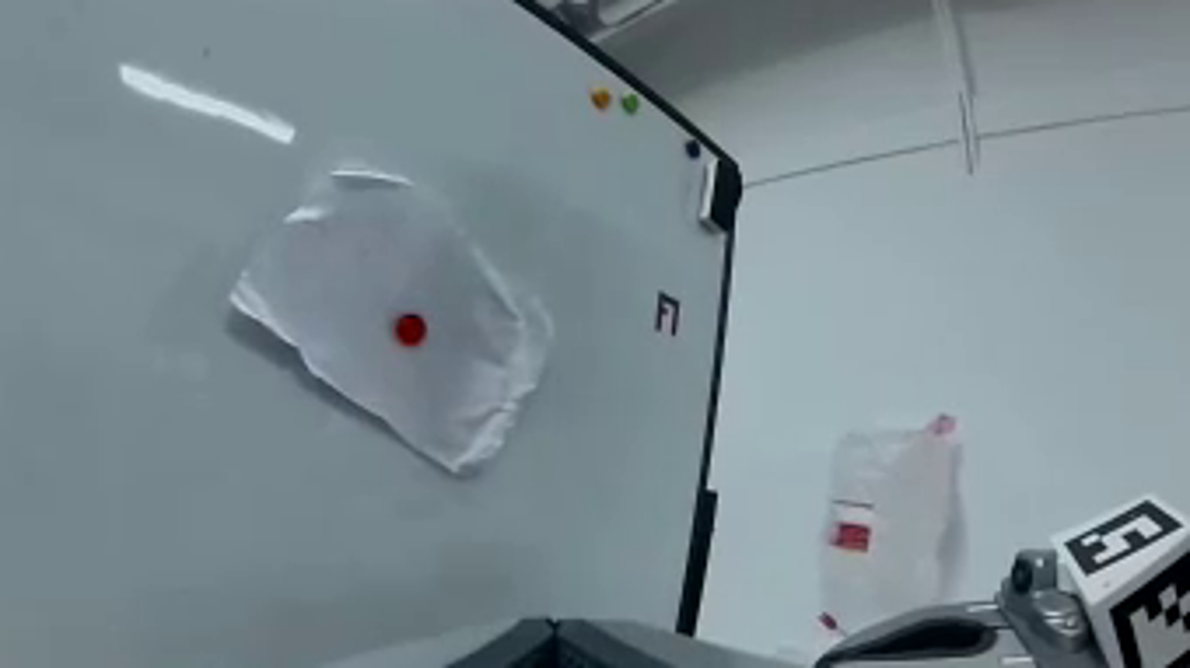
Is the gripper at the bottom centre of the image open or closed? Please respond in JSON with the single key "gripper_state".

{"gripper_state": "closed"}

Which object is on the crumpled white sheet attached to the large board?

A round red object resembling a magnet is on the crumpled white sheet.

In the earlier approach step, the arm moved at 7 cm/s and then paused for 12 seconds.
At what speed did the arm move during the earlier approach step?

The arm moved at 7 cm/s during the earlier approach step.

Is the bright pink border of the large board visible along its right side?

The border along the right side of the large board is visible, but it is black rather than bright pink.

Quick check: width of the paper @ (460, 386)? Round it.

12 inches.

Compute the depth of the paper @ (460, 386) in camera coordinates. Round it.

21 inches.

